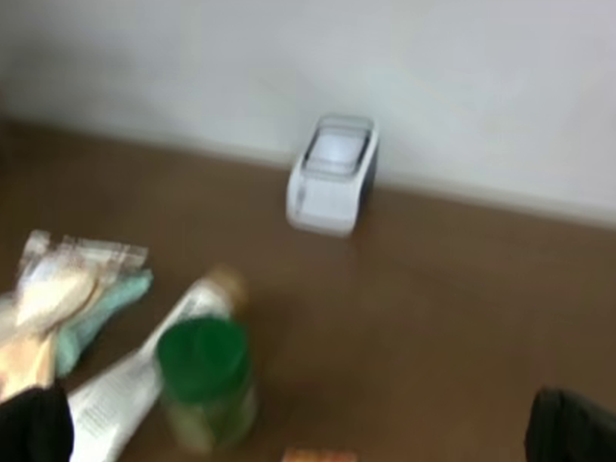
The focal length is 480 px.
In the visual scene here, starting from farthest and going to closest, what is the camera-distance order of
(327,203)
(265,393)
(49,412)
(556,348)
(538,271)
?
(327,203) → (538,271) → (556,348) → (265,393) → (49,412)

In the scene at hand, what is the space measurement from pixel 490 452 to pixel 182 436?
0.23 meters

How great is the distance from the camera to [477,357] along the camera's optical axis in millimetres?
427

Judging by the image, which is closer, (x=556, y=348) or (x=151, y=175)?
(x=556, y=348)

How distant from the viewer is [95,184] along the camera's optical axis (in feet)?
2.33

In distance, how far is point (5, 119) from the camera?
94.5 centimetres

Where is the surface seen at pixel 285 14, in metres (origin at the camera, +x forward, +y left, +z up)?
(0.621, 0.030, 0.280)

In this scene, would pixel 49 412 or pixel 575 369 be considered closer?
pixel 49 412

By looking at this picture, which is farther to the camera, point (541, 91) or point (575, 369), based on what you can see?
point (541, 91)

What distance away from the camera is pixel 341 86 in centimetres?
64.1

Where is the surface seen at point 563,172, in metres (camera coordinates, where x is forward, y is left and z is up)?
(0.582, -0.305, 0.070)

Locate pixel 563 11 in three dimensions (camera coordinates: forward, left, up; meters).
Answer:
(0.497, -0.260, 0.224)

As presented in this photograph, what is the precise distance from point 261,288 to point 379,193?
23.9 centimetres

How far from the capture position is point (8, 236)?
0.61m

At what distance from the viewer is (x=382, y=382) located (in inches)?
16.01

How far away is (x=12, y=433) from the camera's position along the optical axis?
0.08 metres

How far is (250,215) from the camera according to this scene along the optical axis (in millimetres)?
628

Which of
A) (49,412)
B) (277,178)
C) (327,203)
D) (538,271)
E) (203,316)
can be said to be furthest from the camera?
(277,178)

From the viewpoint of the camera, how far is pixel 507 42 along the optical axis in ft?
1.75

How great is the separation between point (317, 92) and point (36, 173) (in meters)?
0.46

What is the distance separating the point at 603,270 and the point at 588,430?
515 millimetres

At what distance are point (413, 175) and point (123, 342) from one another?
428mm

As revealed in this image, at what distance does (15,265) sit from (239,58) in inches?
15.75
